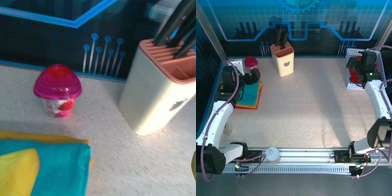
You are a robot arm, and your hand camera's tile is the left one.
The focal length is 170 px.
Give the depth of the teal shirt seen at x=57, y=166 relative to the camera.
=> 25.7 centimetres
Give the depth of the yellow shirt seen at x=28, y=135 relative to the camera.
=> 33.6 centimetres
Give the depth of the surface at x=95, y=127 relative to the camera.
=> 41.8 centimetres
Give the depth of the surface at x=17, y=20 relative to the camera.
=> 44.0 centimetres
Give the depth of the surface at x=116, y=190 relative to the camera.
=> 33.1 centimetres
Give the depth of the surface at x=34, y=124 relative to the camera.
=> 39.8 centimetres
Between the surface at x=116, y=190 and the yellow shirt seen at x=28, y=135, what's the distance?
=> 20.7 centimetres
